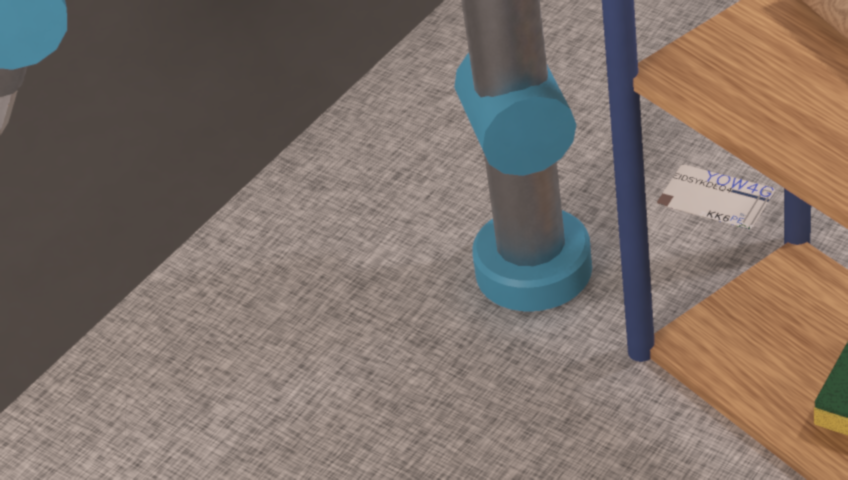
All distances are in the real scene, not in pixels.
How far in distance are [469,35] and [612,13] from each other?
0.161 m

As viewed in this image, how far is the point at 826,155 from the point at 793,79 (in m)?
0.080

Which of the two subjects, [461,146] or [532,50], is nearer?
[532,50]

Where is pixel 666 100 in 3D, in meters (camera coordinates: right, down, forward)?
(0.162, -0.093, 1.266)

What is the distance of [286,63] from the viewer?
2.861m

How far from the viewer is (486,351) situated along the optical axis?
1503 millimetres

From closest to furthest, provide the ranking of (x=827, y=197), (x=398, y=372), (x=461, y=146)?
(x=827, y=197)
(x=398, y=372)
(x=461, y=146)

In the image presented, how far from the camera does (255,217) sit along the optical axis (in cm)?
165.4

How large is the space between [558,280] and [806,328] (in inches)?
7.73

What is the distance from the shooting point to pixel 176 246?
8.504 feet

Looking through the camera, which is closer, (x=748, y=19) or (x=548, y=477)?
(x=748, y=19)

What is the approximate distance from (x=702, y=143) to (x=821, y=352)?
274 millimetres

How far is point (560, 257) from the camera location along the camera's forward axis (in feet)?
4.986

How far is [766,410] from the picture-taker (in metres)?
1.410

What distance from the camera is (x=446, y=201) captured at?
5.375ft

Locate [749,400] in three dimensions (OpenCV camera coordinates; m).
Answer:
(0.243, 0.120, 1.419)

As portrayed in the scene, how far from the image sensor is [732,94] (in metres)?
1.262
